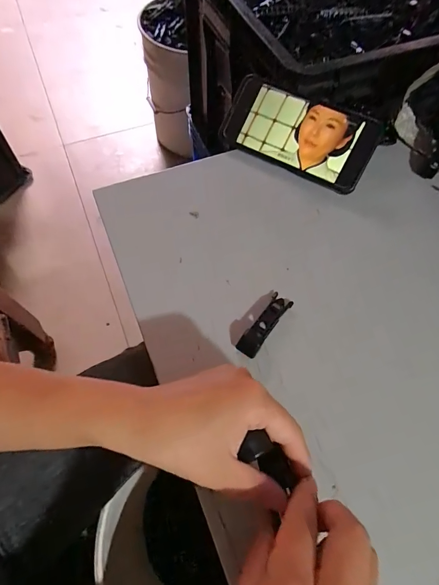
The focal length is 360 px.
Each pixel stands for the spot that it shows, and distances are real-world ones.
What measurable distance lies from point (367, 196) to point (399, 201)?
36mm

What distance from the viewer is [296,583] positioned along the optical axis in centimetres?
16.2

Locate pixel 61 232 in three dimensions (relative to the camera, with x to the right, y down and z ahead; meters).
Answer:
(-0.474, -0.181, 1.082)

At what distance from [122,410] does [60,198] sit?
1.093 metres

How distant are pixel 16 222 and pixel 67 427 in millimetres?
1066

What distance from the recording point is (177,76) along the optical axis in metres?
0.963

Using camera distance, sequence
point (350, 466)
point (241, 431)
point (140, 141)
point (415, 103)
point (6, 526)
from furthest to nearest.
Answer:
point (140, 141) > point (415, 103) > point (6, 526) > point (350, 466) > point (241, 431)

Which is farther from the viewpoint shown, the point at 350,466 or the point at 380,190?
the point at 380,190

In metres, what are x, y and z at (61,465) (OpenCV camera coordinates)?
(-0.165, 0.182, 0.378)

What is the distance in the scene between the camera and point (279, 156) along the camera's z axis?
15.98 inches

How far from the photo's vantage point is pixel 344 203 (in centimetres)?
39.1

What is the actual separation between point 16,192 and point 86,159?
0.958ft

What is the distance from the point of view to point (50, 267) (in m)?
1.051

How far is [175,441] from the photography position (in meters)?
0.207

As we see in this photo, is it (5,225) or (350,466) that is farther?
(5,225)

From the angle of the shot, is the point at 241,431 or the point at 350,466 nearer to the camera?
the point at 241,431

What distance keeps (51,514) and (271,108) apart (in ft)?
1.609

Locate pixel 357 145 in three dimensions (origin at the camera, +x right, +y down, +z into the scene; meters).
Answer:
(0.148, -0.158, 0.387)

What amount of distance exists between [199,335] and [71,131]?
132.8 centimetres

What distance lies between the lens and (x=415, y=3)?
0.539 meters

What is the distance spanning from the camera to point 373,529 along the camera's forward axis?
0.280 meters

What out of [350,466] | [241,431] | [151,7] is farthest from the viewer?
[151,7]

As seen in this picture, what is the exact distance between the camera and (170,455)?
208 mm
